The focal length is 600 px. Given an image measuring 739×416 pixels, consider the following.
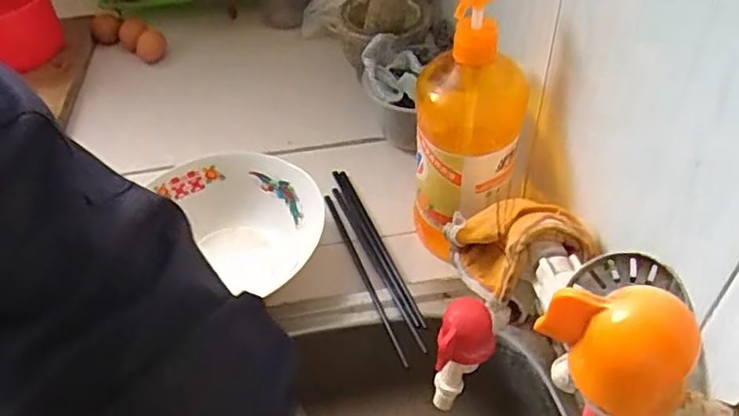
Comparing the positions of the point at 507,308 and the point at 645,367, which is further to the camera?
the point at 507,308

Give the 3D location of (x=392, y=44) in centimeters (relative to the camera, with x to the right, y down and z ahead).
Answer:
(2.7, -19.2, 70.6)

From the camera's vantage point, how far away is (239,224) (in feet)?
2.12

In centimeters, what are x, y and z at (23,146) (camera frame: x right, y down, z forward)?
(-15.0, -2.7, 25.9)

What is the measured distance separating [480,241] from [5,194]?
33.4 centimetres

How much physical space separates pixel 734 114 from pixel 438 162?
233mm

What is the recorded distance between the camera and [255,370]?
320mm

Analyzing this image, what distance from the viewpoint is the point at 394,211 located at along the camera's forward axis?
654mm

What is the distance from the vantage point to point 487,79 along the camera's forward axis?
49.6 cm

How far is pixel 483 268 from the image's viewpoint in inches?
18.88

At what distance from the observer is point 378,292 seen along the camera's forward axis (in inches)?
22.67

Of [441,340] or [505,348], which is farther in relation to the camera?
[505,348]

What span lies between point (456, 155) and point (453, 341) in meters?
0.16

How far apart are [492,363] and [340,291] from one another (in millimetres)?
166

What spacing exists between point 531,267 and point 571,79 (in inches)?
6.56

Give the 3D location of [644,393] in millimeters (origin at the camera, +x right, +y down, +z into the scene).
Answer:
(94, 63, 205)

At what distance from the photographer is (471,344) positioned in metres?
0.43

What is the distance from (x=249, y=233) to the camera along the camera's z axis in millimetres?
642

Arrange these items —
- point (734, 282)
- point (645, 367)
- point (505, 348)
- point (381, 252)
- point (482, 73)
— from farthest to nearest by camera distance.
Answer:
point (381, 252), point (505, 348), point (482, 73), point (734, 282), point (645, 367)

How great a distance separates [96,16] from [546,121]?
75.6 centimetres

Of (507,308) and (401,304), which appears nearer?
(507,308)

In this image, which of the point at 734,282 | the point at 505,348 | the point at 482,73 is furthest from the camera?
the point at 505,348

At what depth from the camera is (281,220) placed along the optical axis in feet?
2.06
